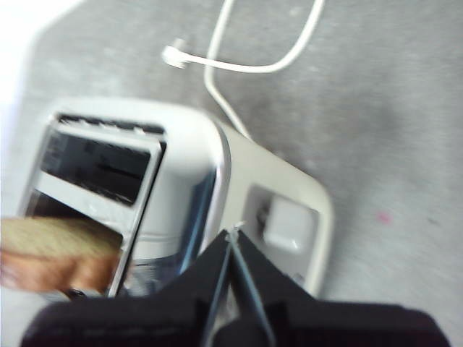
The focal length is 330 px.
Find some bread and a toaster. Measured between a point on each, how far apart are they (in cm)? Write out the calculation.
Bread: pixel (48, 253), depth ≈ 19.2 cm
Toaster: pixel (158, 171), depth ≈ 19.3 cm
Difference in the image plane ≈ 8.0 cm
Depth difference = 19.3 - 19.2 = 0.1 cm
Distance = √(difference in the image plane² + depth difference²) = √(8.0² + 0.1²) = 8.0 cm
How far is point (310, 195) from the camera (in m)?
0.252
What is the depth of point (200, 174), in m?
0.173
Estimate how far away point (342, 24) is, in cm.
35.2
